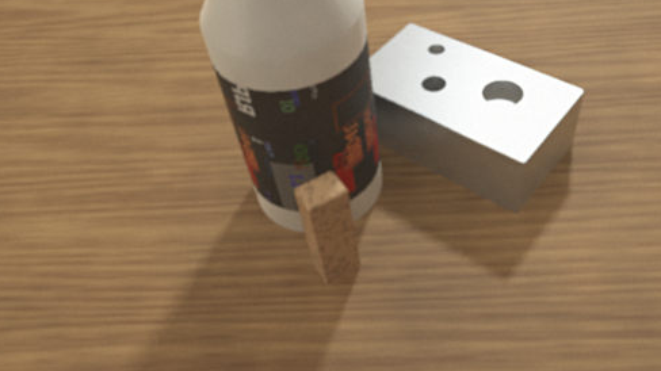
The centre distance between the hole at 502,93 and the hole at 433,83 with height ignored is 3.2 centimetres.
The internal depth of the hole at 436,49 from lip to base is 0.4 centimetres.
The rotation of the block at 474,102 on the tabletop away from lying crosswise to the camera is 41 degrees.
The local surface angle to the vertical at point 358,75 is 0 degrees.
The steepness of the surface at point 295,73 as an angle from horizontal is 90 degrees.
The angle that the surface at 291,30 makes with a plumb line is 31 degrees.
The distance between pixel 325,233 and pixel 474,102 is 9.4 centimetres.
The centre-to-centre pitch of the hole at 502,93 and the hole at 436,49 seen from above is 4.4 centimetres.
